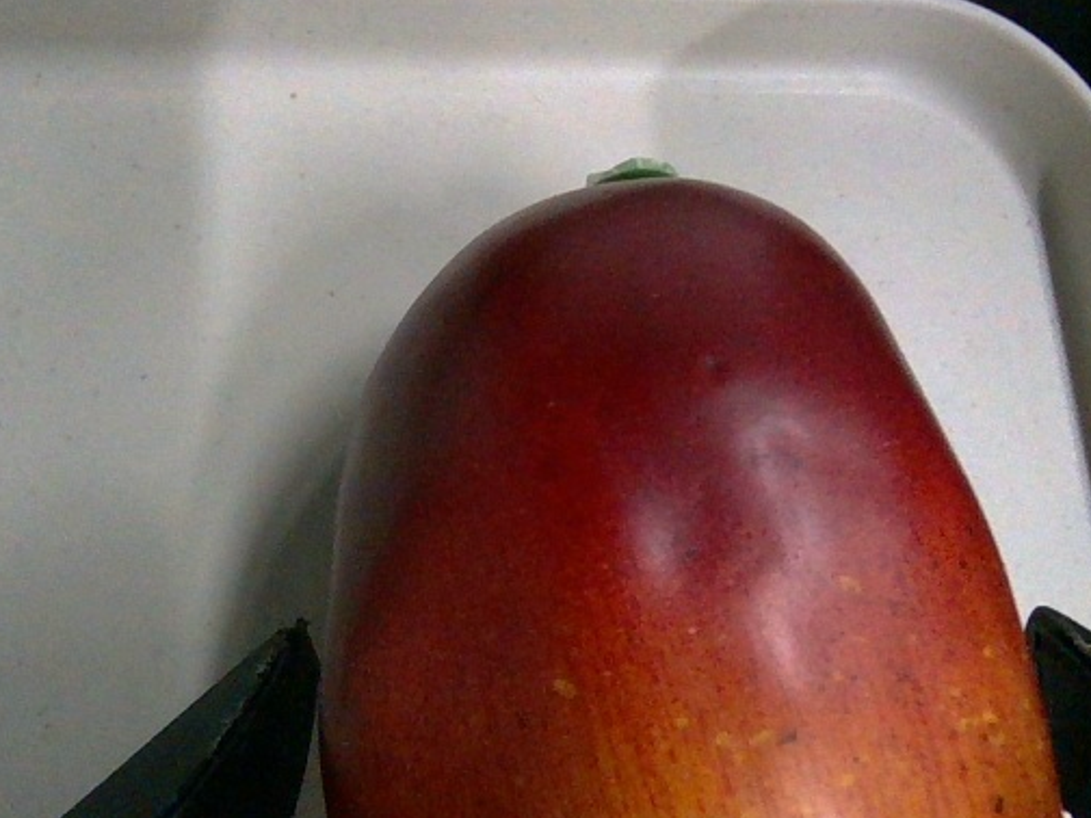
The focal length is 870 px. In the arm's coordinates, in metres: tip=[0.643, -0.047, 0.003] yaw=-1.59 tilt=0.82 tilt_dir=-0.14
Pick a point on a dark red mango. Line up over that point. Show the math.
Dark red mango: pixel (698, 607)
Spot straight below the gripper: (666, 648)
Offset right in the image ≈ -0.005 m, ignoring height (the point only appears right of the landing spot because of the viewpoint)
Offset up in the image ≈ 0.001 m
Image right, in the arm's axes = (cos(yaw), sin(yaw)) = (cos(-1.59), sin(-1.59)) = (-0.019, -1.000)
Image up, in the arm's axes = (-sin(yaw), cos(yaw)) = (1.000, -0.019)
Move = offset right * image right + offset up * image up = -0.005 * (-0.019, -1.000) + 0.001 * (1.000, -0.019) = (0.001, 0.005) m
New position = tip + move = (0.643, -0.047) + (0.001, 0.005) = (0.644, -0.042) m
Distance to move = sqrt(0.001^2 + 0.005^2) = 0.005 m
Lined up to begin with (within 0.02 m)? 0.005 < 0.02, so yes
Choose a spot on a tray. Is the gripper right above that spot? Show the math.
Tray: pixel (94, 239)
Spot straight below the gripper: (666, 648)
Offset right in the image ≈ -0.075 m
Offset up in the image ≈ 0.058 m
Image right, in the arm's axes = (cos(yaw), sin(yaw)) = (cos(-1.59), sin(-1.59)) = (-0.019, -1.000)
Image up, in the arm's axes = (-sin(yaw), cos(yaw)) = (1.000, -0.019)
Move = offset right * image right + offset up * image up = -0.075 * (-0.019, -1.000) + 0.058 * (1.000, -0.019) = (0.059, 0.074) m
New position = tip + move = (0.643, -0.047) + (0.059, 0.074) = (0.702, 0.027) m
Distance to move = sqrt(0.059^2 + 0.074^2) = 0.095 m
Lined up (within 0.02 m)? 0.095 >= 0.02, so no
